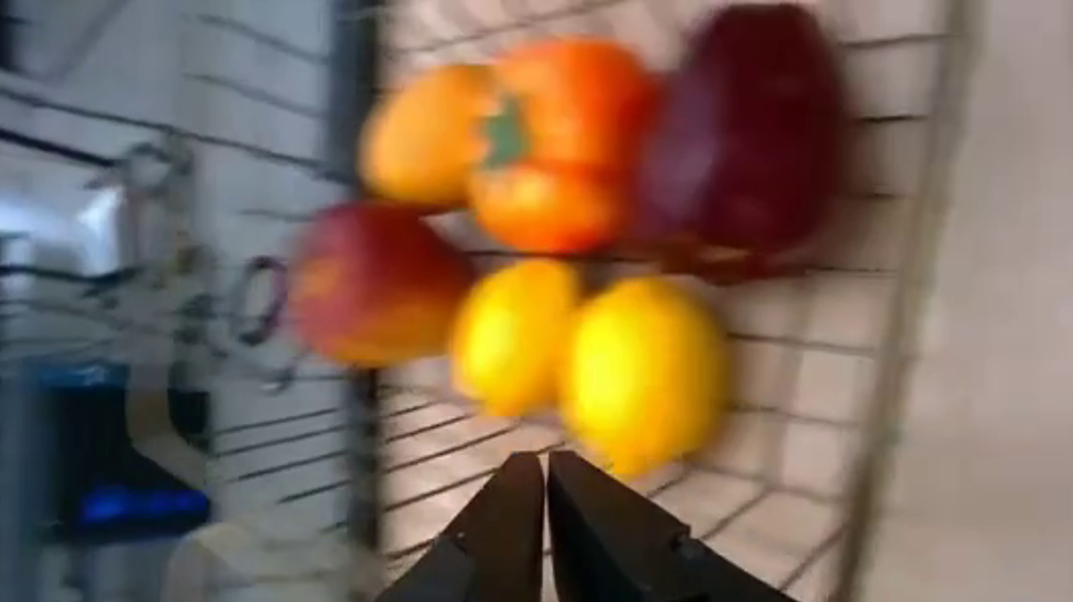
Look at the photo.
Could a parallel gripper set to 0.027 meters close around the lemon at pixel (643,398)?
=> no
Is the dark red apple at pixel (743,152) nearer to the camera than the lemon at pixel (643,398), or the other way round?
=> dark red apple
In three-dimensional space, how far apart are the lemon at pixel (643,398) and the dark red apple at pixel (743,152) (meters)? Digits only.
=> 0.080
